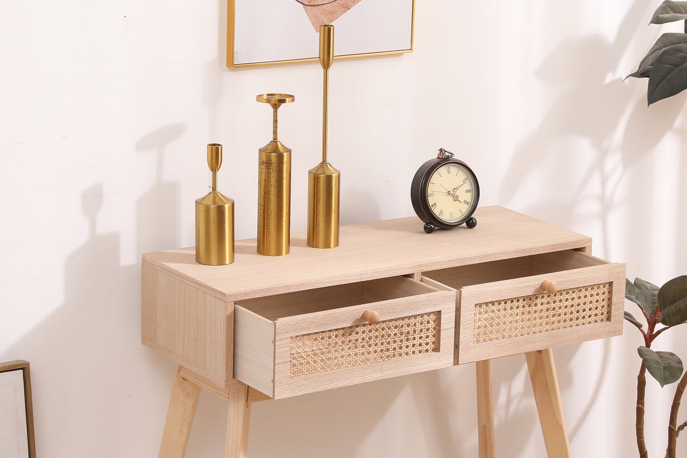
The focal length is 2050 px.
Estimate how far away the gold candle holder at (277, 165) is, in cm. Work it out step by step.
Opposite edges: (275, 93), (275, 256)
Actual size ≈ 28.8 cm
Size in pixels = 256 − 93 = 163 px
Depth = focal length × actual size ÷ size in pixels = 2050 × 28.8 ÷ 163 = 362.2 cm
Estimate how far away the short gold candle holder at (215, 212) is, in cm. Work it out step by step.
Opposite edges: (215, 143), (214, 265)
Actual size ≈ 21.2 cm
Size in pixels = √((215 − 214)² + (265 − 143)²) = 122 px
Depth = focal length × actual size ÷ size in pixels = 2050 × 21.2 ÷ 122 = 356.2 cm
